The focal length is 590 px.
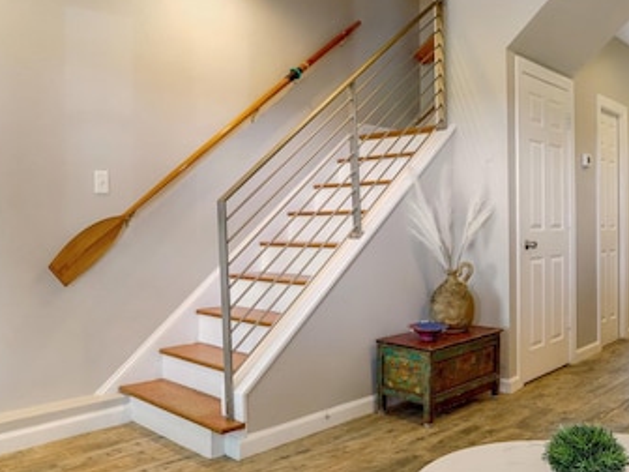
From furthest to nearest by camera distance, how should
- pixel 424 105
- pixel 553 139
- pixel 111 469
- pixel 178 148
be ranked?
pixel 424 105 → pixel 553 139 → pixel 178 148 → pixel 111 469

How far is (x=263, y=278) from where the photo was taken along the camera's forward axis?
3.52 m

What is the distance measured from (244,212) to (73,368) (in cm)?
143

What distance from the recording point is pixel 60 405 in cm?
305

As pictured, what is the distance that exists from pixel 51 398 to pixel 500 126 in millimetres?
3036

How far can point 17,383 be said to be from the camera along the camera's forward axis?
116 inches

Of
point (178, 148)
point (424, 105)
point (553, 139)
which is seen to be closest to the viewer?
point (178, 148)

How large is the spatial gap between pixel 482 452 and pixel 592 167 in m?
3.79

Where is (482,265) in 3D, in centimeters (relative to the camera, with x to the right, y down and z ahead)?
(111, 19, 386)

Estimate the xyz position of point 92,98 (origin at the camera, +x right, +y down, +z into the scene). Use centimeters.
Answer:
(-118, -74, 316)

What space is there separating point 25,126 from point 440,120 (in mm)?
2543

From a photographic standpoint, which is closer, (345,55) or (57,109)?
(57,109)

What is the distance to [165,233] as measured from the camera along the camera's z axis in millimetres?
3483

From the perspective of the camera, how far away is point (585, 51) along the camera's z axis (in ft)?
13.7

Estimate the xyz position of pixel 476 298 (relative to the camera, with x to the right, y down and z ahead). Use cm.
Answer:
(107, 41, 387)

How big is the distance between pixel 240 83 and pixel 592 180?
2.98m

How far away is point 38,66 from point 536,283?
3.28 metres

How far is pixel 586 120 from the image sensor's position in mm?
4683

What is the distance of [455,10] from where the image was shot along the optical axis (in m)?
3.97

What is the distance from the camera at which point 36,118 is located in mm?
2976

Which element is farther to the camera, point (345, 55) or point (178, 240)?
point (345, 55)

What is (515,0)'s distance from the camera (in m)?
3.63

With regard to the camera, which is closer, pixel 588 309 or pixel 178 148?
pixel 178 148
